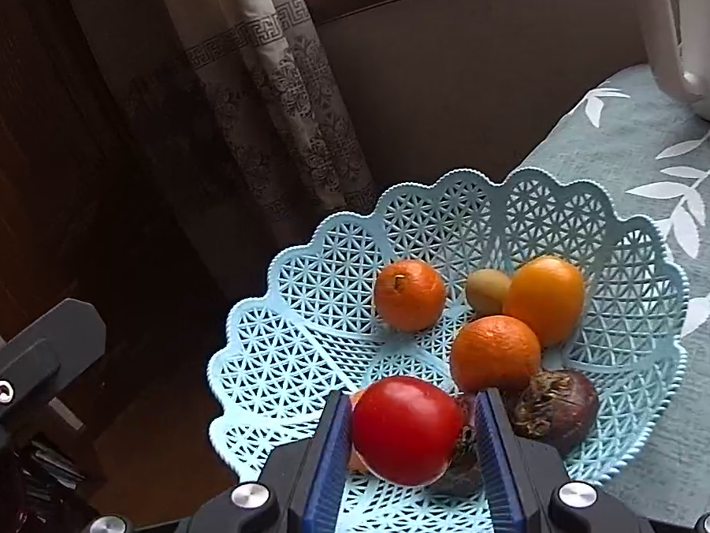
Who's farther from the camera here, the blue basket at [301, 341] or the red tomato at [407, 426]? The blue basket
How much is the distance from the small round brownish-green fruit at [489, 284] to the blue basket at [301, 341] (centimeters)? Approx. 10.8 cm
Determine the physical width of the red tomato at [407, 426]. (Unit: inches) Approx. 1.1 in
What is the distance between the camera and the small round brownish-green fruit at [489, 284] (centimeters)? Approx. 25.5 cm
